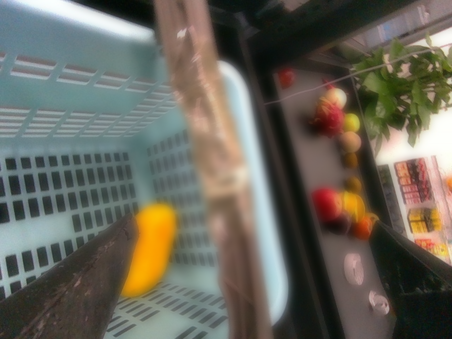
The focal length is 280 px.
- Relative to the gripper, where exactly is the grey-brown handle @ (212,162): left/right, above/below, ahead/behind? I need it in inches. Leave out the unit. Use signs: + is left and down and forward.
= 0.5, -1.0, 0.1
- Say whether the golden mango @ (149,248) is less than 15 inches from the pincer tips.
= yes
